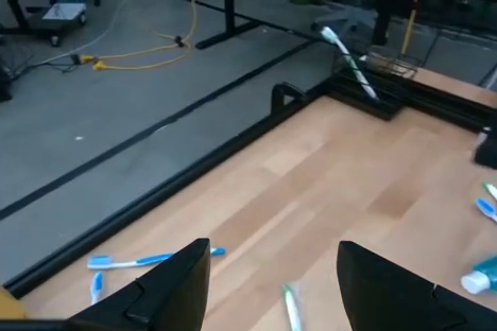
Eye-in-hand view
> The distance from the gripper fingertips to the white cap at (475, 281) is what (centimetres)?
41.8
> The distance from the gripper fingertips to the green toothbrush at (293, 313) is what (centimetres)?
33.0
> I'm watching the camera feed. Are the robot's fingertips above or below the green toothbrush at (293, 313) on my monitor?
above
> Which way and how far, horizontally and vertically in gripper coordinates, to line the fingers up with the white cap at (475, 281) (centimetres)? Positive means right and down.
(27.3, 18.6)
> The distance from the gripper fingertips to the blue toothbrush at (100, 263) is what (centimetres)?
41.2
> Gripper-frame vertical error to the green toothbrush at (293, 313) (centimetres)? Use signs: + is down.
21.9
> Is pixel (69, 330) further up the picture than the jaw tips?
no
